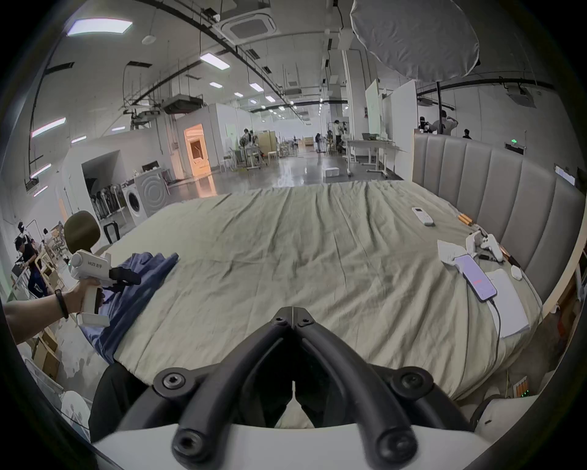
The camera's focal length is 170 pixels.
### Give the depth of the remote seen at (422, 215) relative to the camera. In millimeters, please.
roughly 556 millimeters

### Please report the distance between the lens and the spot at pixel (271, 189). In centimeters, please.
roughly 107.9 centimeters

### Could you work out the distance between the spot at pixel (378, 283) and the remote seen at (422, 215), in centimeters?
roughly 41.7 centimeters

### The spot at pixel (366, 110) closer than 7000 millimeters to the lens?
yes

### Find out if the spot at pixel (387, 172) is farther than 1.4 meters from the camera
yes

